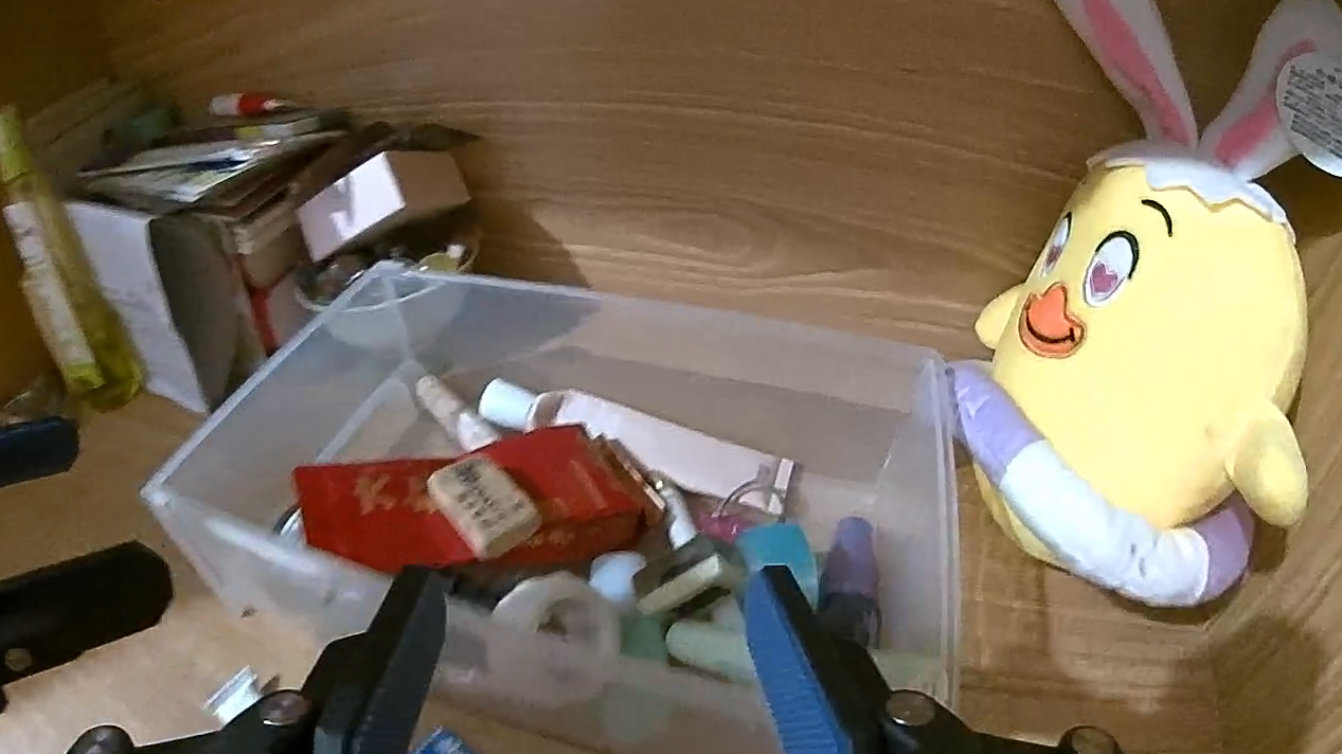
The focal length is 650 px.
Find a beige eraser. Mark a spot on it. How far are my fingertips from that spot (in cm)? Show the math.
Where the fingertips would meet: at (596, 599), depth ≈ 12.9 cm
Beige eraser: at (476, 494), depth ≈ 22.6 cm
Ahead = object depth - fingertip depth = 22.6 - 12.9 = 9.7 cm
Right of the fingertips ≈ -4.1 cm
Down from the fingertips ≈ -1.0 cm
Straight-line distance = √(ahead² + right² + down²) = √(9.7² + (-4.1)² + (-1.0)²) = 10.6 cm
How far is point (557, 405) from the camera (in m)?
0.305
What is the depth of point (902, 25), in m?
0.236
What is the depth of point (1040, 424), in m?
0.192
